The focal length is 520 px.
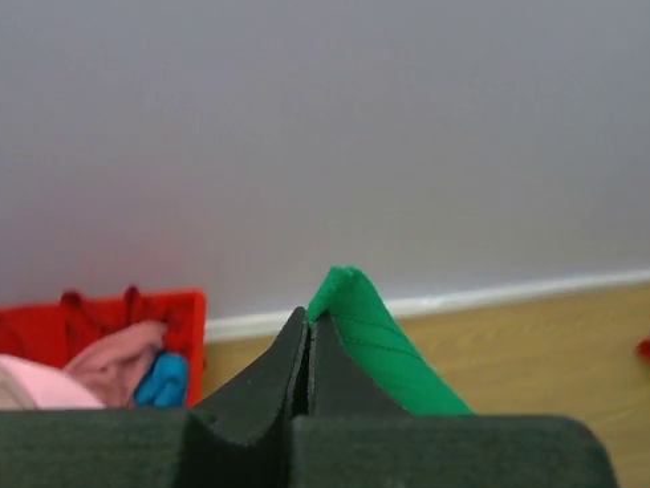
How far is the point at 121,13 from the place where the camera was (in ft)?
1.64

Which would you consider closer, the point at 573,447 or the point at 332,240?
the point at 573,447

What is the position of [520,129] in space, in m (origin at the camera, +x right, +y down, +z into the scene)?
(0.241, -0.141, 0.636)

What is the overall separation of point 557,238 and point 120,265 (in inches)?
23.69

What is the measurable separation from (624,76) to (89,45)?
59.9 centimetres

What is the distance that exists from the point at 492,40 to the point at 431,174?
16.7 cm

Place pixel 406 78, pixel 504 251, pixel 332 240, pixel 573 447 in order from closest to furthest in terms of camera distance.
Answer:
pixel 573 447 < pixel 406 78 < pixel 332 240 < pixel 504 251

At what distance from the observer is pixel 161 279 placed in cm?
67.7

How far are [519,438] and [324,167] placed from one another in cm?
60.1

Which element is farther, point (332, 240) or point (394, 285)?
point (394, 285)

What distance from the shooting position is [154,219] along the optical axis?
627mm

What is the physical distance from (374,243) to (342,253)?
0.148 ft

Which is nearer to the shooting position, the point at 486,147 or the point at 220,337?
the point at 486,147

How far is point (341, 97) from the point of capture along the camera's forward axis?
0.58m

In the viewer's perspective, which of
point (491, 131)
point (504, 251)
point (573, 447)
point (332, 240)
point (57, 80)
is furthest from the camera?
point (504, 251)

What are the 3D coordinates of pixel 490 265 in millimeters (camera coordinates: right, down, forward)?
(241, 32, 752)

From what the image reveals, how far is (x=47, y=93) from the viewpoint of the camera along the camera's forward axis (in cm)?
52.9

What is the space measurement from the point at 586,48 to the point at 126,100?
51.4 centimetres

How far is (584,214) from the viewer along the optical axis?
0.73 meters

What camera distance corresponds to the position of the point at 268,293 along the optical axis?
0.72 m

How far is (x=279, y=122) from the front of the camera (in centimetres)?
58.4

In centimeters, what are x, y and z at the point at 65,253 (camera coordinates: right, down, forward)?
(-31.6, 1.2, 63.5)

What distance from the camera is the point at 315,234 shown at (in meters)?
0.67
